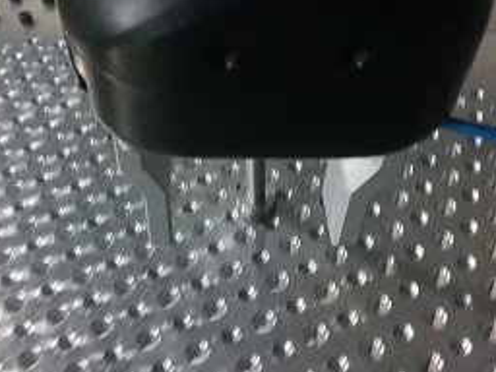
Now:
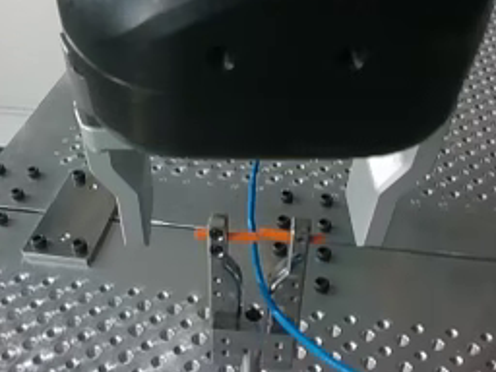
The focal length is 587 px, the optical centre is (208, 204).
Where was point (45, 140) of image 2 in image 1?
out of view
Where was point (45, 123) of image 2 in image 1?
out of view
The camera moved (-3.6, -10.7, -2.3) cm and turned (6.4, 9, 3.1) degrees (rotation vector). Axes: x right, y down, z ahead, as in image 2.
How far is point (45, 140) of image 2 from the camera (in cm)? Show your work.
Same point in image 1: out of view, so can't triangulate
Depth ~ 53.7 cm
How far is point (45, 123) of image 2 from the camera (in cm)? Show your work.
Same point in image 1: out of view, so can't triangulate
Depth ~ 55.9 cm
